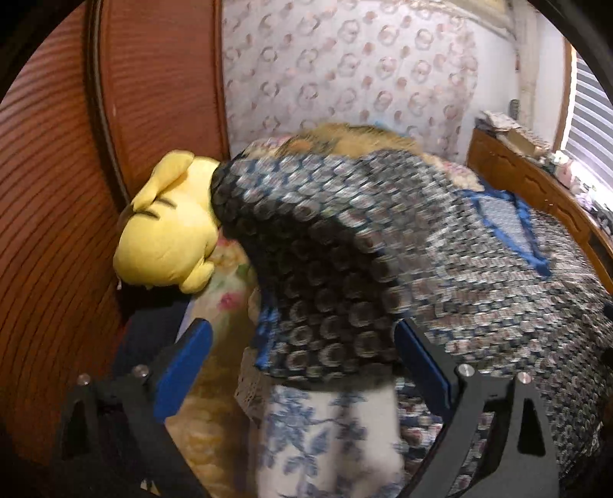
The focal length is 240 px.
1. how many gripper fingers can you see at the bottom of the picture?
there are two gripper fingers.
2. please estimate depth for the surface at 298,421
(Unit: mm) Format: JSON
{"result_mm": 119}
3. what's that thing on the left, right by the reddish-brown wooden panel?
it's a yellow plush toy.
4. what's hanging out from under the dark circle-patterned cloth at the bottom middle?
a white cloth with blue flowers
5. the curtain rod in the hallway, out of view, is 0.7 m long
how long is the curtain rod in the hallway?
0.7 m
